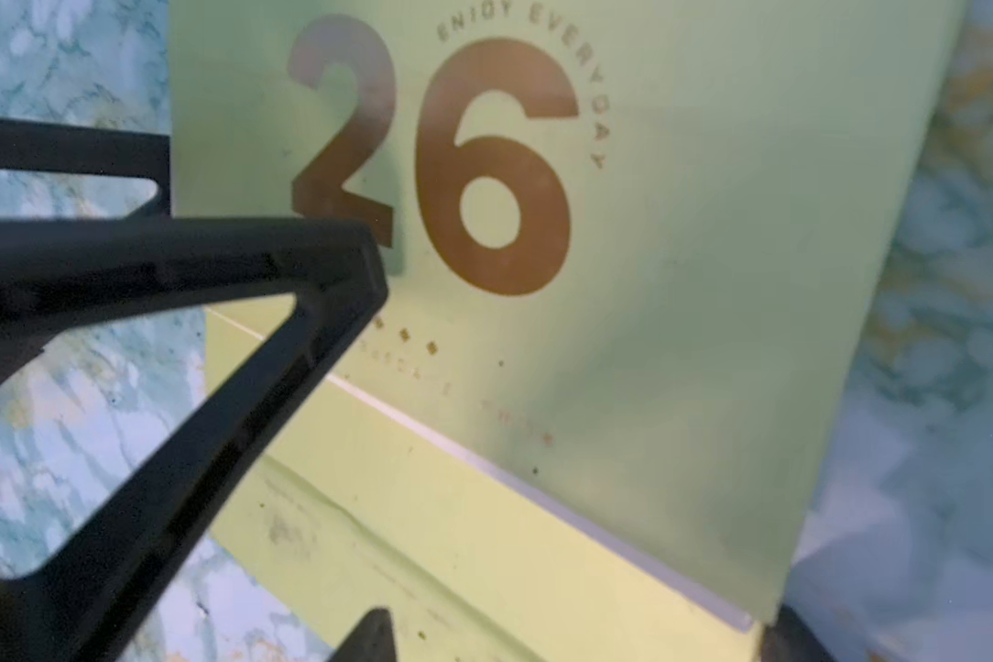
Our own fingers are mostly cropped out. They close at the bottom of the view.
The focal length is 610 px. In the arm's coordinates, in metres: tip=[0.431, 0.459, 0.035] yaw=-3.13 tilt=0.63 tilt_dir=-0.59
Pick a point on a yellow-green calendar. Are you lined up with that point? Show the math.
Yellow-green calendar: at (742, 135)
Going straight down, the gripper lands at: (600, 602)
Error right in the image ≈ 0.022 m
Error up in the image ≈ 0.071 m
Image right, in the arm's axes = (cos(yaw), sin(yaw)) = (cos(-3.13), sin(-3.13)) = (-1.000, -0.012)
Image up, in the arm's axes = (-sin(yaw), cos(yaw)) = (0.012, -1.000)
Move = error right × image right + error up × image up = 0.022 × (-1.000, -0.012) + 0.071 × (0.012, -1.000) = (-0.021, -0.071) m
Goal = tip + move = (0.431, 0.459) + (-0.021, -0.071) = (0.410, 0.388) m
Length of the move = √((-0.021)² + (-0.071)²) = 0.074 m
Lined up (within 0.02 m)? 0.074 ≥ 0.02, so no
